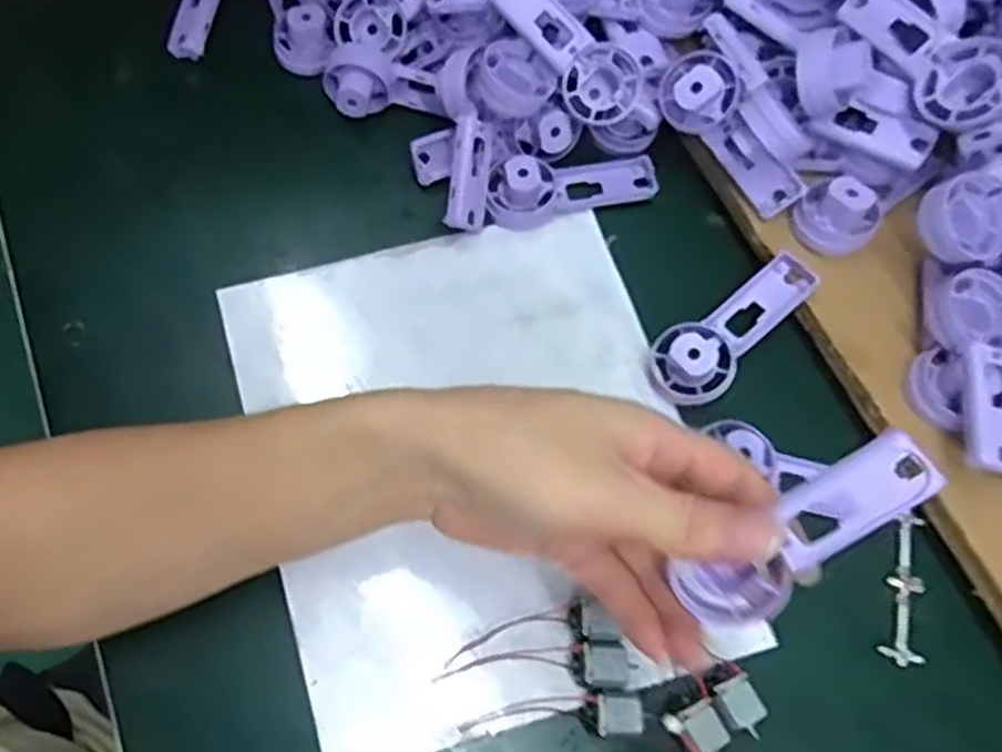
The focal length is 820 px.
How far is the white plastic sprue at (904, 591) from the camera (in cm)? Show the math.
Edge pixels: (905, 515), (907, 669)
Actual size ≈ 7.2 cm
Size in the image = √((907 - 905)² + (669 - 515)²) = 154 px
Distance from the camera = focal length · actual size / size in the image = 820 · 7.2 / 154 = 38.3 cm
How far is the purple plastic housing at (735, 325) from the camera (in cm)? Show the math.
Edge pixels: (663, 395), (798, 261)
Actual size ≈ 9.6 cm
Size in the image = √((798 - 663)² + (395 - 261)²) = 190 px
Distance from the camera = focal length · actual size / size in the image = 820 · 9.6 / 190 = 41.4 cm
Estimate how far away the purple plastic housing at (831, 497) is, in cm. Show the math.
Edge pixels: (689, 612), (931, 463)
Actual size ≈ 9.9 cm
Size in the image = √((931 - 689)² + (612 - 463)²) = 284 px
Distance from the camera = focal length · actual size / size in the image = 820 · 9.9 / 284 = 28.6 cm
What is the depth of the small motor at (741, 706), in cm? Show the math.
Edge pixels: (717, 670), (757, 737)
Actual size ≈ 3.5 cm
Size in the image = √((757 - 717)² + (737 - 670)²) = 78 px
Distance from the camera = focal length · actual size / size in the image = 820 · 3.5 / 78 = 36.8 cm
